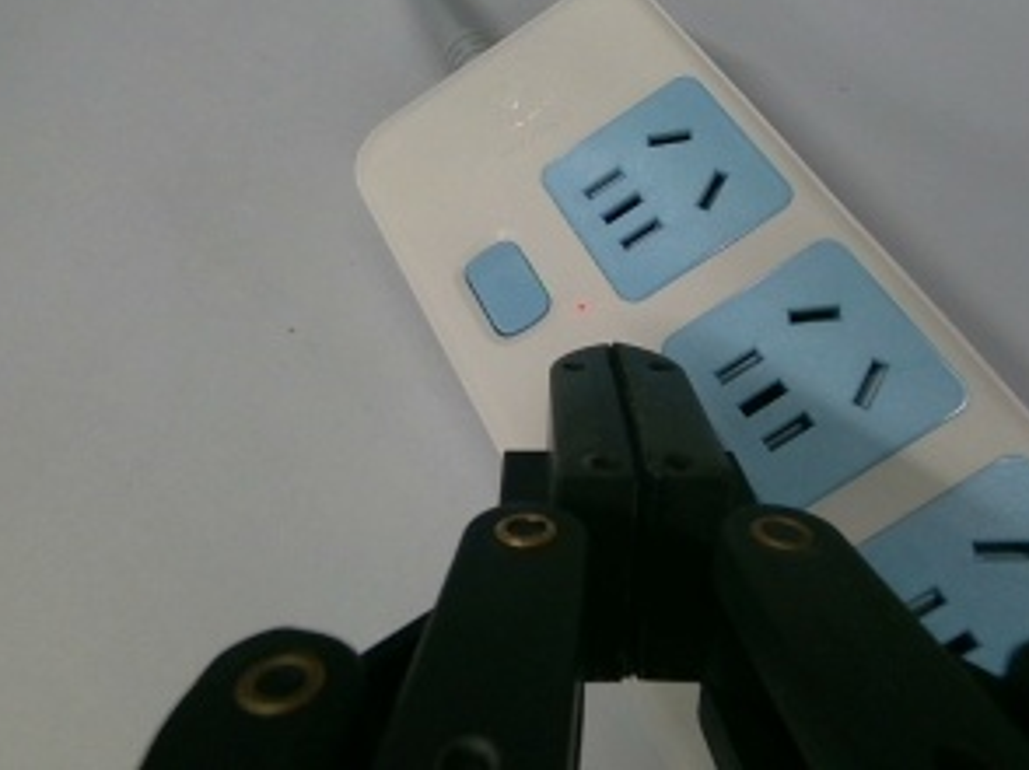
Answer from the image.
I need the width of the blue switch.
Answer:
about 1.1cm
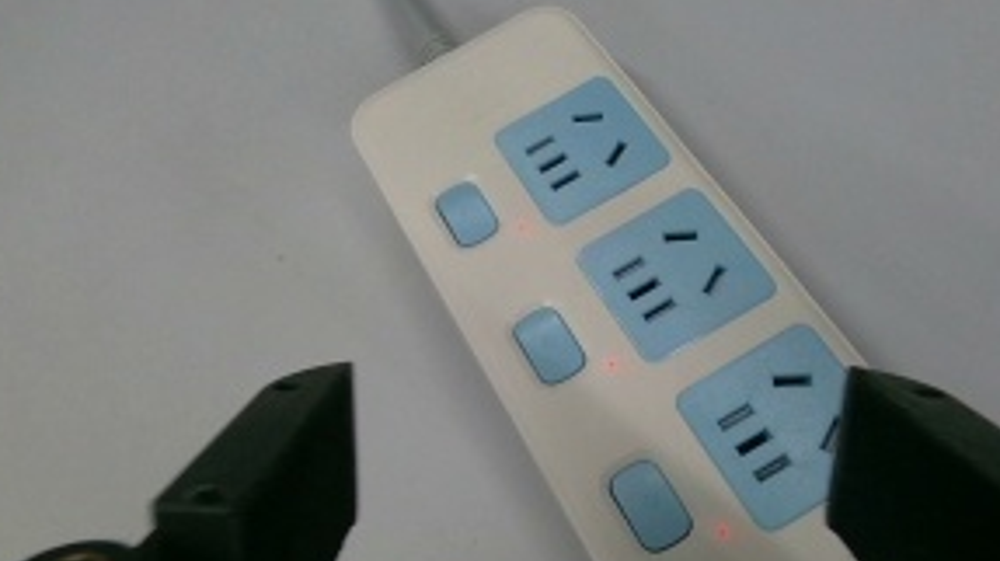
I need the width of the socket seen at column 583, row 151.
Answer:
about 3.3cm
